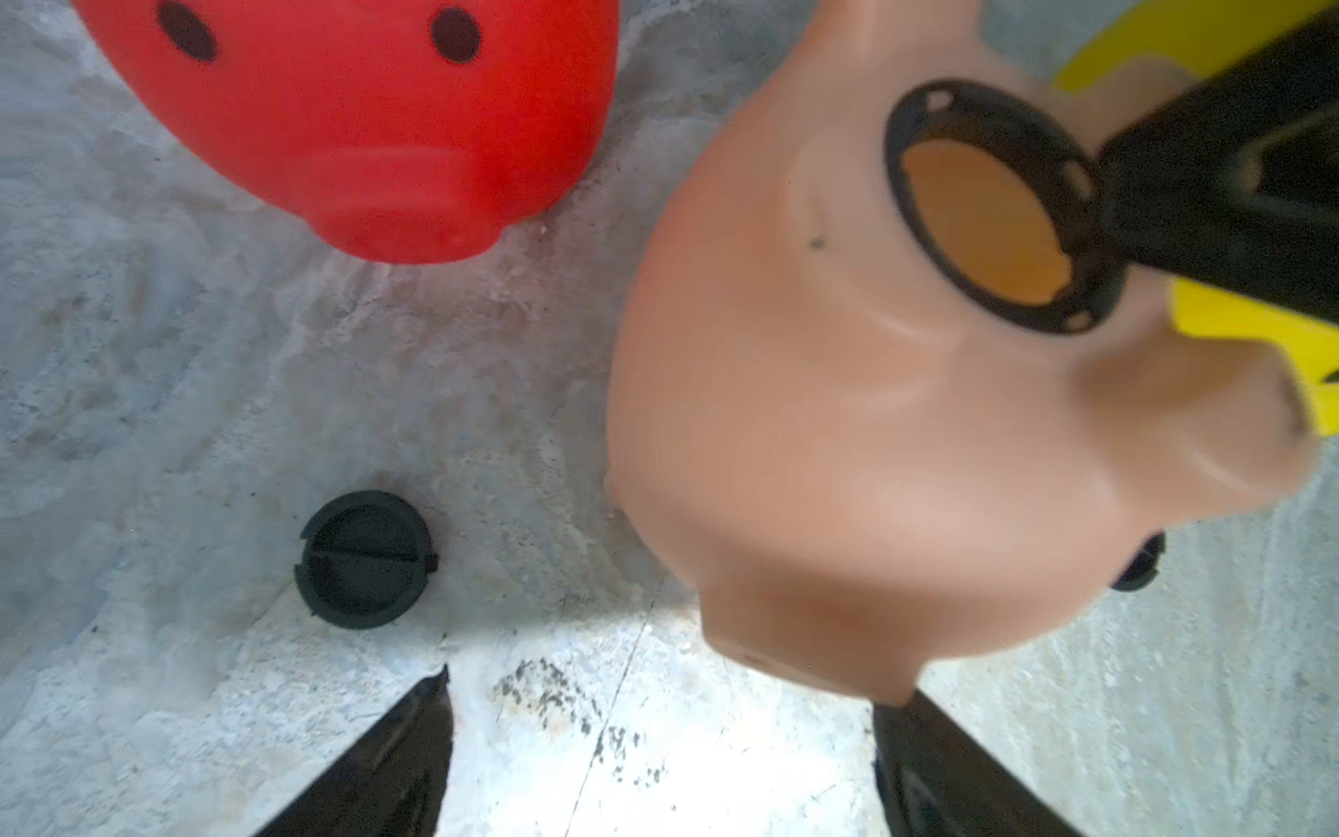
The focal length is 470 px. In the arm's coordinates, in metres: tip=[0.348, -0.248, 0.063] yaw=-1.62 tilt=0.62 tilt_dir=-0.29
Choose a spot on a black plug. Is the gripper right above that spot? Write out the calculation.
Black plug: at (366, 559)
Where the gripper would land: (631, 621)
Error right in the picture ≈ -0.076 m
Error up in the picture ≈ 0.021 m
Picture right, in the arm's axes = (cos(yaw), sin(yaw)) = (cos(-1.62), sin(-1.62)) = (-0.049, -0.999)
Picture up, in the arm's axes = (-sin(yaw), cos(yaw)) = (0.999, -0.049)
Move = error right * picture right + error up * picture up = -0.076 * (-0.049, -0.999) + 0.021 * (0.999, -0.049) = (0.025, 0.075) m
Target = tip + move = (0.348, -0.248) + (0.025, 0.075) = (0.373, -0.173) m
Length of the move = sqrt(0.025^2 + 0.075^2) = 0.079 m
Lined up (within 0.02 m)? 0.079 >= 0.02, so no
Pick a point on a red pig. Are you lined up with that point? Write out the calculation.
Red pig: at (362, 108)
Where the gripper would land: (631, 621)
Error right in the picture ≈ -0.053 m
Error up in the picture ≈ 0.097 m
Picture right, in the arm's axes = (cos(yaw), sin(yaw)) = (cos(-1.62), sin(-1.62)) = (-0.049, -0.999)
Picture up, in the arm's axes = (-sin(yaw), cos(yaw)) = (0.999, -0.049)
Move = error right * picture right + error up * picture up = -0.053 * (-0.049, -0.999) + 0.097 * (0.999, -0.049) = (0.100, 0.048) m
Target = tip + move = (0.348, -0.248) + (0.100, 0.048) = (0.448, -0.200) m
Length of the move = sqrt(0.100^2 + 0.048^2) = 0.111 m
Lined up (within 0.02 m)? 0.111 >= 0.02, so no
